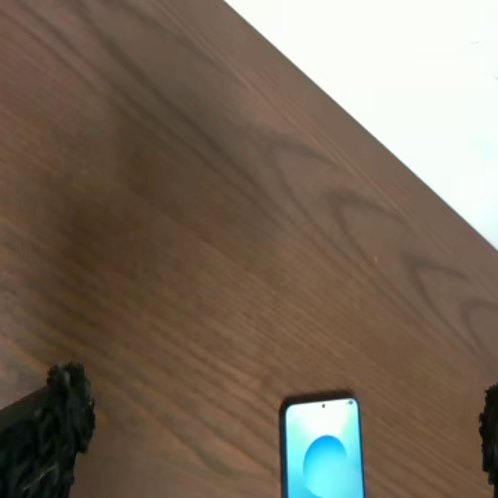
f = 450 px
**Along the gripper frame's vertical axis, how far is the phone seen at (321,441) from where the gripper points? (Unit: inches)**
8.7 inches down.

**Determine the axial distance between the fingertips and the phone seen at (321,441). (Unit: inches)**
7.1 inches.

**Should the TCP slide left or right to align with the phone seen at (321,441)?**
Right.

